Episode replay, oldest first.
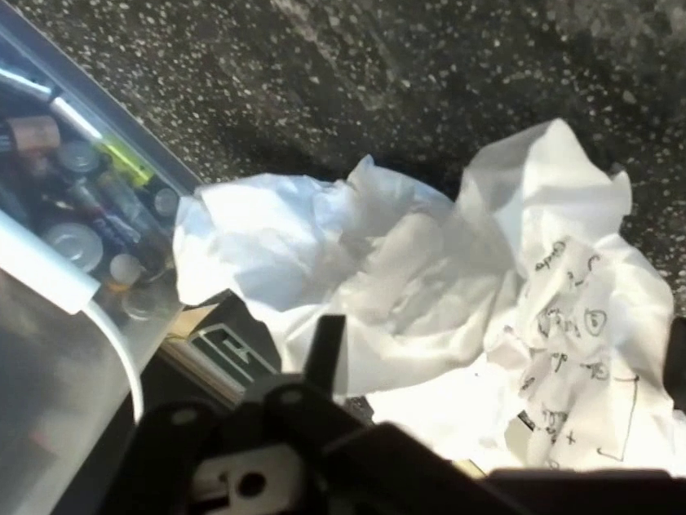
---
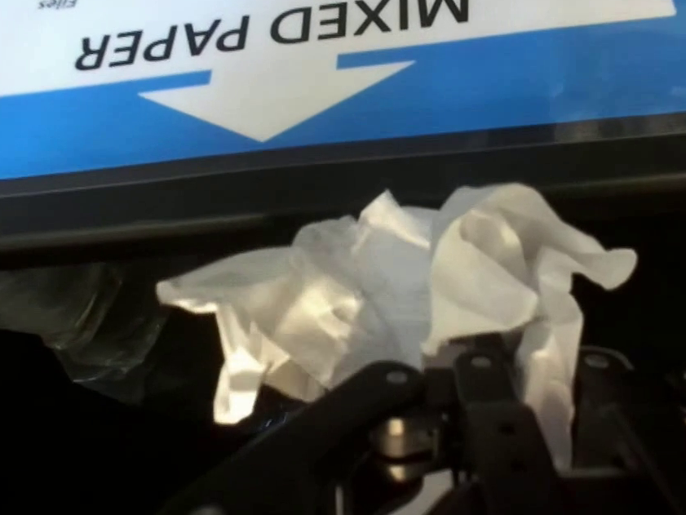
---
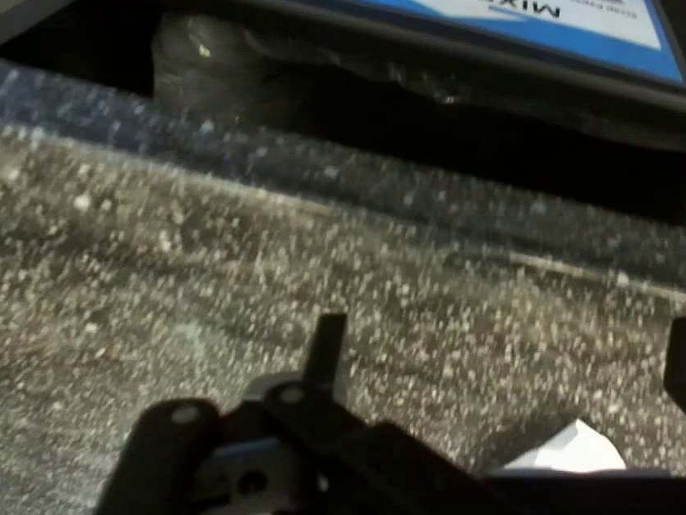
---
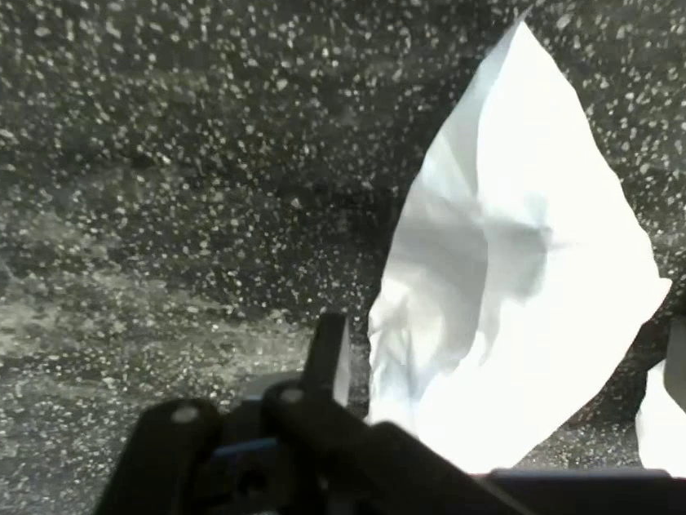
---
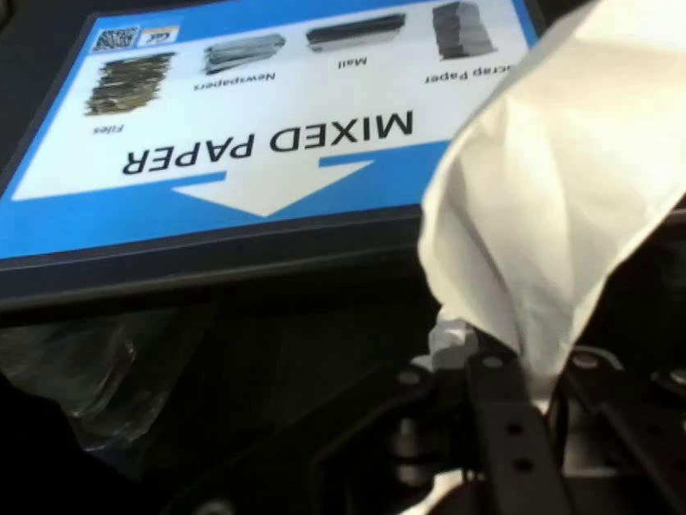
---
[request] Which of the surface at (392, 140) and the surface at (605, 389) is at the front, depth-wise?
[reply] surface at (605, 389)
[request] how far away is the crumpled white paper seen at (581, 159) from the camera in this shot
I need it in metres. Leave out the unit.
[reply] 0.128
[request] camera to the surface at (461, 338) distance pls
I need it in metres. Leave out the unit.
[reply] 0.142
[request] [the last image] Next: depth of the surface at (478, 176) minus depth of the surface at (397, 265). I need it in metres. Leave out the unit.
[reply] -0.113
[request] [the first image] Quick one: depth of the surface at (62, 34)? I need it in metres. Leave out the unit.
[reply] 0.223
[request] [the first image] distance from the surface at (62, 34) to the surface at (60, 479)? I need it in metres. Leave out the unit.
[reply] 0.159
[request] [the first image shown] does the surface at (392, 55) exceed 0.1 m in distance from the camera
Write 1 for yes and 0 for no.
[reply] 1
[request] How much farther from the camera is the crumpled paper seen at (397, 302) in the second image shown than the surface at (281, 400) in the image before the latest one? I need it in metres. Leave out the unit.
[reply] 0.042
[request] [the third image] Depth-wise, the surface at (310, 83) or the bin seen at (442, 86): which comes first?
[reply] bin seen at (442, 86)
